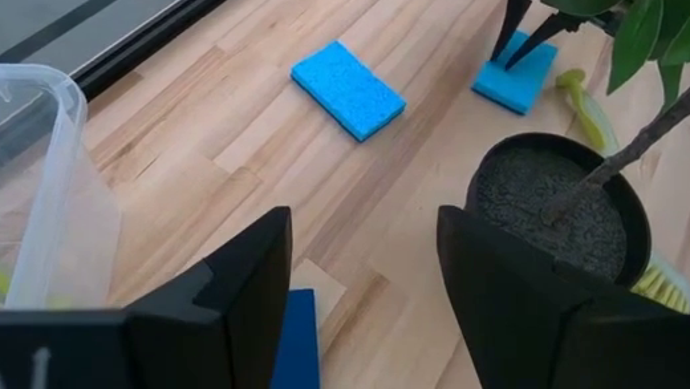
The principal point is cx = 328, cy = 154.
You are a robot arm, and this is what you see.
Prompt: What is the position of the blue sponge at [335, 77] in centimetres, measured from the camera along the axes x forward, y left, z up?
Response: (42.8, -0.6, 7.6)

